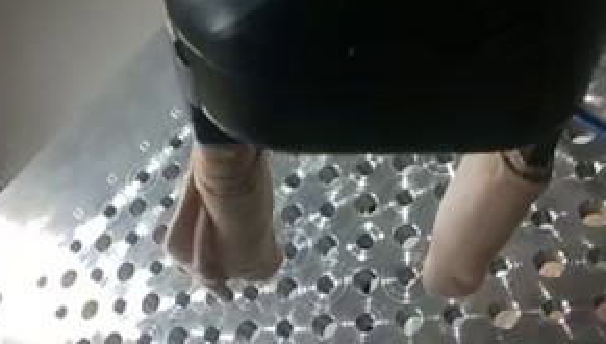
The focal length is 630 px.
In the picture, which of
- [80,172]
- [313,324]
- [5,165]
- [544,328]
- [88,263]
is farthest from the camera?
[5,165]

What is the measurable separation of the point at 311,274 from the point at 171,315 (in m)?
0.056

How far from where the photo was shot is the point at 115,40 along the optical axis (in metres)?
1.461

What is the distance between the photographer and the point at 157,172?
26.7 cm

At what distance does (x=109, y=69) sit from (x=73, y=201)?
120.9cm

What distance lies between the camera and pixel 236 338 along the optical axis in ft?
0.703

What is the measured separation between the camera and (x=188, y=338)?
0.729 feet

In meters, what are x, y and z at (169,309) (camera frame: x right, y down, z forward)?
(-0.049, 0.051, 0.231)

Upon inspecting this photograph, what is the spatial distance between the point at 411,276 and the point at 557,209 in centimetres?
4.9

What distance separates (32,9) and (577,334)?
1.729 meters

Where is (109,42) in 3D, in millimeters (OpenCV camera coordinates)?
(-436, -289, 1467)

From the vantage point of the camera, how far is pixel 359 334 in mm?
197

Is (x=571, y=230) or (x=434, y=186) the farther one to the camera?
(x=434, y=186)

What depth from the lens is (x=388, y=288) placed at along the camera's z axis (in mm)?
200

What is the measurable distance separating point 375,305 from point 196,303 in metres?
0.068

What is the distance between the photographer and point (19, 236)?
282 mm

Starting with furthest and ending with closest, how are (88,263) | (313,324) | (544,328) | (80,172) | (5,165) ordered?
(5,165) → (80,172) → (88,263) → (313,324) → (544,328)

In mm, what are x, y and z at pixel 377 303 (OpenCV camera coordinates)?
(24, 42, 199)

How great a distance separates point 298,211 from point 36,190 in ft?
0.443

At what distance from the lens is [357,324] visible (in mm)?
199

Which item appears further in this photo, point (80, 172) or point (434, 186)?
point (80, 172)

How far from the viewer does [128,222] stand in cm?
26.0

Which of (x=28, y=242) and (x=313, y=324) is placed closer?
(x=313, y=324)
